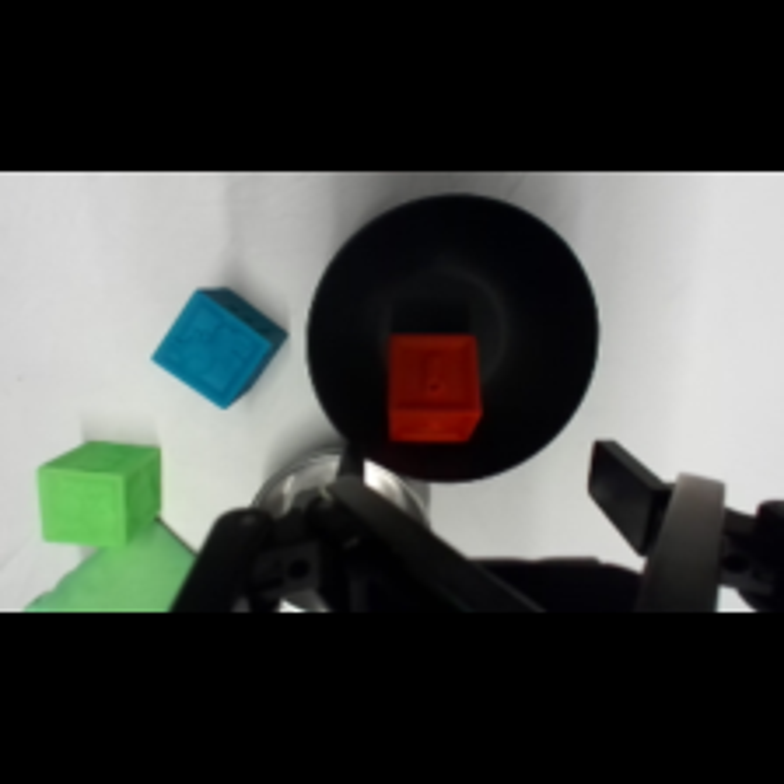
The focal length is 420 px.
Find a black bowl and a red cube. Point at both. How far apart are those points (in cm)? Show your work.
Black bowl: at (526, 281), depth ≈ 28.2 cm
Red cube: at (432, 390), depth ≈ 25.8 cm
Offset in the image plane ≈ 9.8 cm
Depth offset = 28.2 - 25.8 = 2.4 cm
Total distance = √(offset in the image plane² + depth offset²) = √(9.8² + 2.4²) = 10.1 cm
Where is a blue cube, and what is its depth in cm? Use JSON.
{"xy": [218, 348], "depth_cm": 26.4}
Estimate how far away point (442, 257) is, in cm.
29.3
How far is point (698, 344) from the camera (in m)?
0.316
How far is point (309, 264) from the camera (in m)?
0.301
